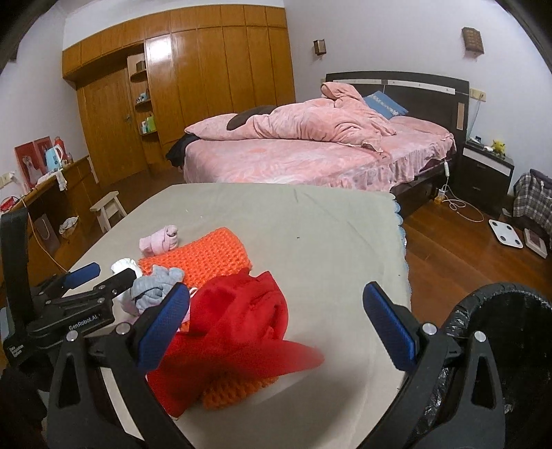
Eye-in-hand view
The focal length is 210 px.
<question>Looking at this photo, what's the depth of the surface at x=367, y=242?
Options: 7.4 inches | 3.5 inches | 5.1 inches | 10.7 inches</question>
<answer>10.7 inches</answer>
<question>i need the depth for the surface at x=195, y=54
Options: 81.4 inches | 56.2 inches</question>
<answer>81.4 inches</answer>
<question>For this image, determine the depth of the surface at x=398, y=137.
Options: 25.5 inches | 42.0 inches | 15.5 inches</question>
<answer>42.0 inches</answer>
